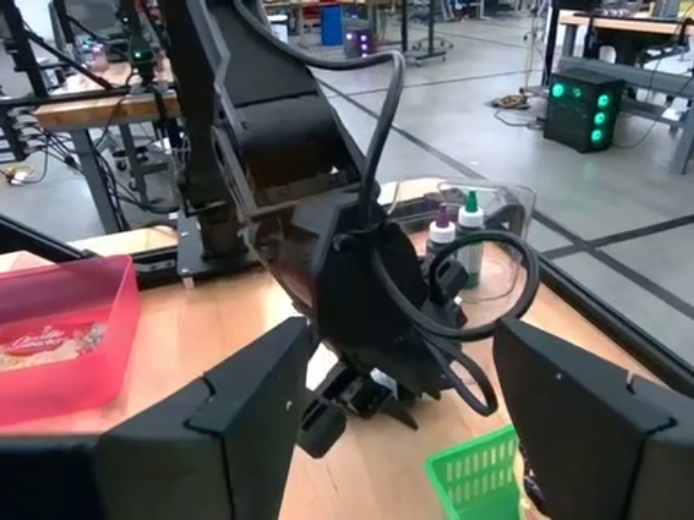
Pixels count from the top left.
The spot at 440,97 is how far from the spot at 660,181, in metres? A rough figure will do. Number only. 2.4
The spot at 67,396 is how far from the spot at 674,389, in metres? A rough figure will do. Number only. 0.5
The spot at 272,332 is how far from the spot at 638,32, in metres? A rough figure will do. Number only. 3.8
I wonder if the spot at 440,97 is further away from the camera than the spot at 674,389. Yes
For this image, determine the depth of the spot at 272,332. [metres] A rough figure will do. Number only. 0.1
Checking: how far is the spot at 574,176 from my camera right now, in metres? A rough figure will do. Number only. 2.9
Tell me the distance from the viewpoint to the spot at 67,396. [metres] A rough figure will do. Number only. 0.4
